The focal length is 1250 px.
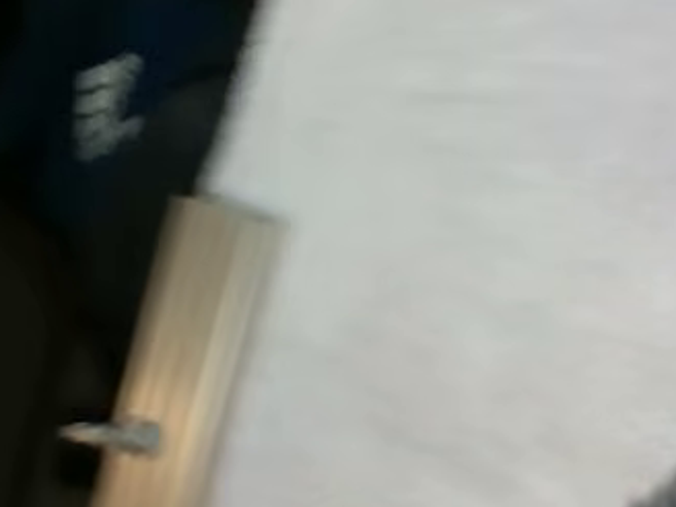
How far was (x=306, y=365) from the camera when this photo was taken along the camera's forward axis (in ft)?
1.63

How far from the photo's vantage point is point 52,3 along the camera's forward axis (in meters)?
1.08

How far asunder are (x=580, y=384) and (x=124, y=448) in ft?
0.92

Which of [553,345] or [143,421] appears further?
[143,421]

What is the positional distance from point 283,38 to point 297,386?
156 mm

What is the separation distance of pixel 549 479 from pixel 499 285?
2.61 inches

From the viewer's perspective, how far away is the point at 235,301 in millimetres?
541

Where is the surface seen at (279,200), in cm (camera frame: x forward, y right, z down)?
(52.5, -2.5, -2.2)

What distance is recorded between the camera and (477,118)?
1.448 feet

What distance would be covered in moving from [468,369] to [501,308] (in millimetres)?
24

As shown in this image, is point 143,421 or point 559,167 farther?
point 143,421

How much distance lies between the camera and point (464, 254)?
0.43 meters

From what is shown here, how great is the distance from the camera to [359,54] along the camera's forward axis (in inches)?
19.82

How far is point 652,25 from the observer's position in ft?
1.27

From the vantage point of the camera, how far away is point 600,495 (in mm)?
367

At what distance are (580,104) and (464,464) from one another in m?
0.12

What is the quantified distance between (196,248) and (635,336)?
25.5 cm

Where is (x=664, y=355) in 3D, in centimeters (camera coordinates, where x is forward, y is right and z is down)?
(35.6, 9.2, 2.9)

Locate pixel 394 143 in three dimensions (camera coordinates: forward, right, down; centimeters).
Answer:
(47.4, 2.1, -4.2)

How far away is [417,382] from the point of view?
0.44 meters
